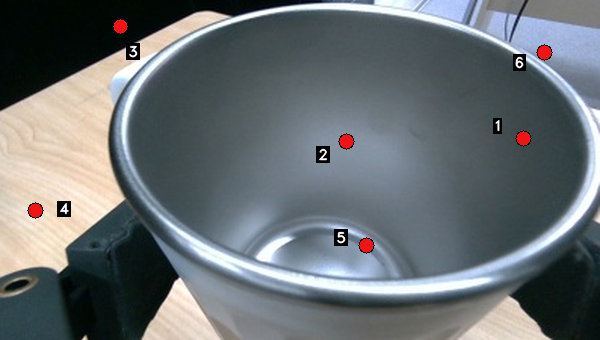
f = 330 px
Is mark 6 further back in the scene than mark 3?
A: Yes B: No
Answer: A
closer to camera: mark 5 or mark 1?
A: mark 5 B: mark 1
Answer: B
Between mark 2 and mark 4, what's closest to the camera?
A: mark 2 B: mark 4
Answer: A
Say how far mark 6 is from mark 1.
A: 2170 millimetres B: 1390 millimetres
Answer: A
